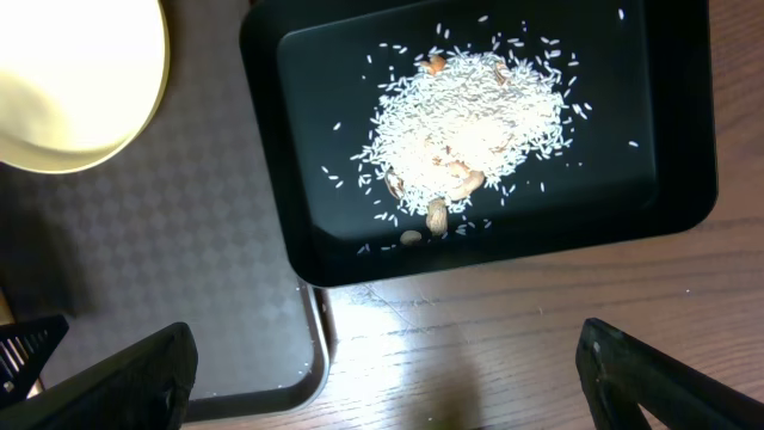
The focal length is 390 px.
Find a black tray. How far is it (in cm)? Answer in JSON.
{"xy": [627, 192], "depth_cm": 27.3}
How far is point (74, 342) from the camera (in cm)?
32.8
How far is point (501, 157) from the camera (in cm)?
27.2
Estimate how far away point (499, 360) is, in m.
0.304
